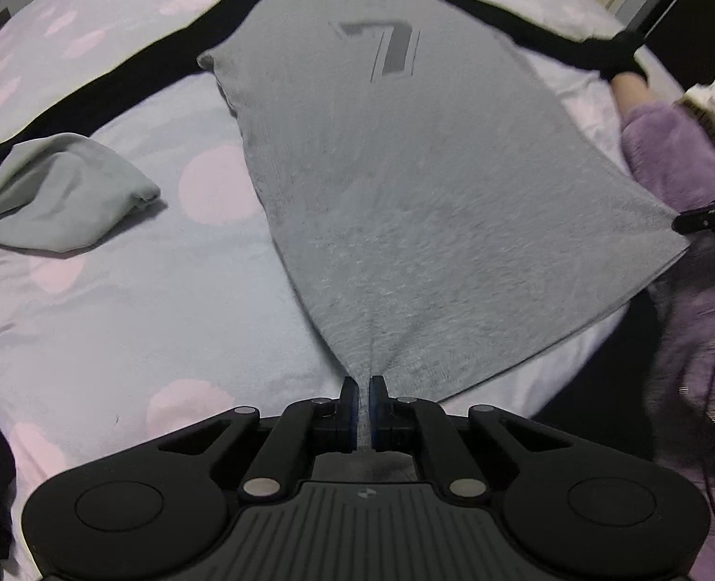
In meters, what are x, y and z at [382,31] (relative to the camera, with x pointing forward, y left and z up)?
(0.293, -0.025, 0.268)

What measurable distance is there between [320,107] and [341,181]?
0.075 m

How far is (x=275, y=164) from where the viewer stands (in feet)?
0.751

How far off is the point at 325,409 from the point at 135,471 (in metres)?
0.059

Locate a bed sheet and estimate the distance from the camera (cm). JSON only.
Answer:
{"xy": [128, 326], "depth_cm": 18.2}

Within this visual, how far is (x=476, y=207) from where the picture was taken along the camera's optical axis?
23.1cm

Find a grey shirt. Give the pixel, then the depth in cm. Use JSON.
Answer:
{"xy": [411, 185], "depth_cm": 23.2}

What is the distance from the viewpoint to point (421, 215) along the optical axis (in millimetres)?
224

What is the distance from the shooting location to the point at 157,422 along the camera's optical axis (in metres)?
0.166

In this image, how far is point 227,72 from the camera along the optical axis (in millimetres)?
248

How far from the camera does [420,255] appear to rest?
214 millimetres

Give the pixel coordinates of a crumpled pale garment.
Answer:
(67, 194)

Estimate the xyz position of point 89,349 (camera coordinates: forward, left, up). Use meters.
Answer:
(0.173, 0.168, -0.034)

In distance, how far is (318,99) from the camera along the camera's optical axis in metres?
0.252

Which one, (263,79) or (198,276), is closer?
(198,276)

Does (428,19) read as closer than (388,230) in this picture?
No

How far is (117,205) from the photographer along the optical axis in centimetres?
18.9

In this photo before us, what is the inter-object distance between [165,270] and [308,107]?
0.160 m

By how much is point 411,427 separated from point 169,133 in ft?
0.847

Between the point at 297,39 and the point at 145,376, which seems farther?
the point at 297,39
